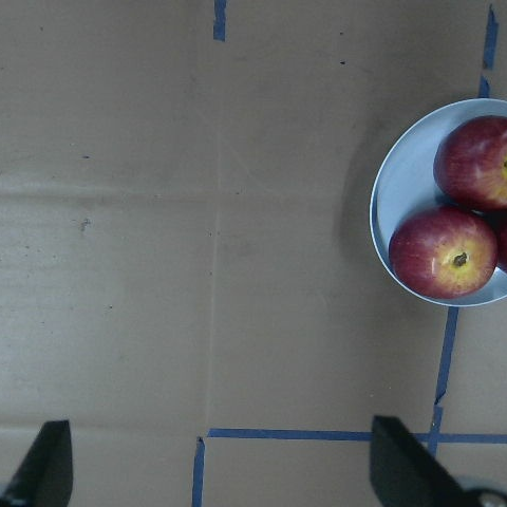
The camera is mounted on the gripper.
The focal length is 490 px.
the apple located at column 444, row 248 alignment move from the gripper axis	7.7 in to the right, 1.6 in up
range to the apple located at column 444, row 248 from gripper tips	12.0 in
